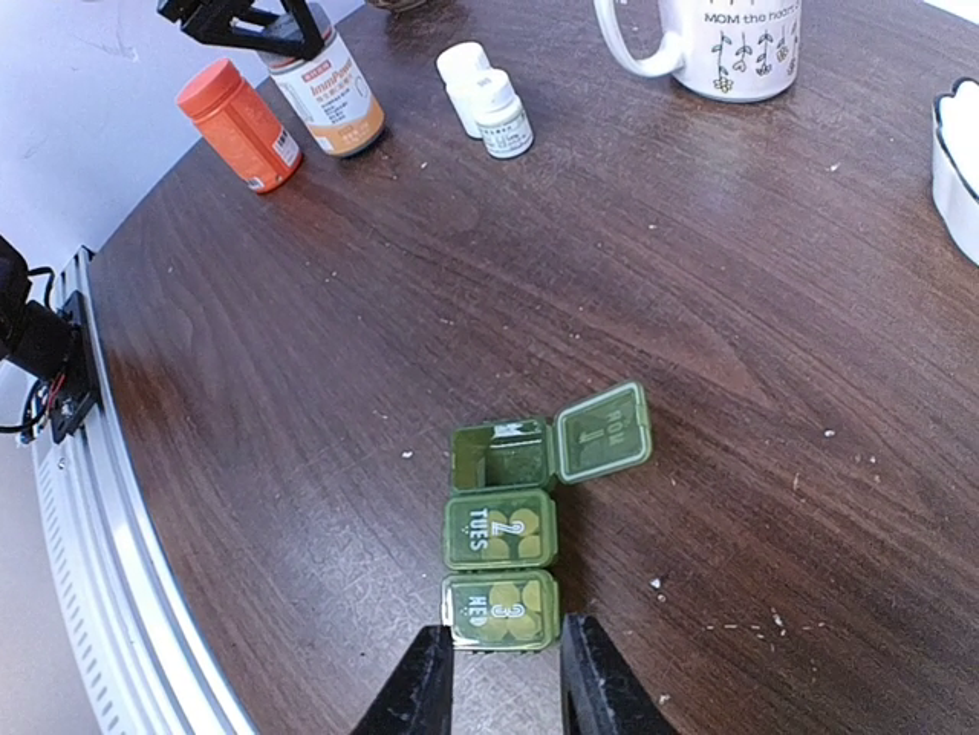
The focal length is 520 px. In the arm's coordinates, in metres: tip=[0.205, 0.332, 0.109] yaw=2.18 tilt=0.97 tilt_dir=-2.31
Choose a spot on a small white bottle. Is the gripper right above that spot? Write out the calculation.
Small white bottle: pixel (494, 103)
Spot straight below the gripper: (588, 635)
Gap right in the picture ~ -0.017 m
Gap up in the picture ~ 0.261 m
Picture right, in the arm's axes = (cos(yaw), sin(yaw)) = (cos(2.18), sin(2.18)) = (-0.572, 0.820)
Picture up, in the arm's axes = (-sin(yaw), cos(yaw)) = (-0.820, -0.572)
Move = gap right * picture right + gap up * picture up = -0.017 * (-0.572, 0.820) + 0.261 * (-0.820, -0.572) = (-0.204, -0.163) m
Goal = tip + move = (0.205, 0.332) + (-0.204, -0.163) = (0.001, 0.169) m
Length of the move = sqrt((-0.204)**2 + (-0.163)**2) = 0.261 m
Lined up (within 0.02 m)? 0.261 >= 0.02, so no
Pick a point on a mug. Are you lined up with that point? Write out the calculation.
Mug: pixel (728, 49)
Spot straight below the gripper: (588, 635)
Gap right in the picture ~ 0.120 m
Gap up in the picture ~ 0.266 m
Picture right, in the arm's axes = (cos(yaw), sin(yaw)) = (cos(2.18), sin(2.18)) = (-0.572, 0.820)
Picture up, in the arm's axes = (-sin(yaw), cos(yaw)) = (-0.820, -0.572)
Move = gap right * picture right + gap up * picture up = 0.120 * (-0.572, 0.820) + 0.266 * (-0.820, -0.572) = (-0.287, -0.054) m
Goal = tip + move = (0.205, 0.332) + (-0.287, -0.054) = (-0.082, 0.278) m
Length of the move = sqrt((-0.287)**2 + (-0.054)**2) = 0.292 m
Lined up (within 0.02 m)? 0.292 >= 0.02, so no
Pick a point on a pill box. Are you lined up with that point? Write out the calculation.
Pill box: pixel (494, 611)
Spot straight below the gripper: (588, 635)
Gap right in the picture ~ -0.028 m
Gap up in the picture ~ 0.009 m
Picture right, in the arm's axes = (cos(yaw), sin(yaw)) = (cos(2.18), sin(2.18)) = (-0.572, 0.820)
Picture up, in the arm's axes = (-sin(yaw), cos(yaw)) = (-0.820, -0.572)
Move = gap right * picture right + gap up * picture up = -0.028 * (-0.572, 0.820) + 0.009 * (-0.820, -0.572) = (0.009, -0.028) m
Goal = tip + move = (0.205, 0.332) + (0.009, -0.028) = (0.214, 0.304) m
Length of the move = sqrt(0.009**2 + (-0.028)**2) = 0.029 m
Lined up (within 0.02 m)? 0.029 >= 0.02, so no
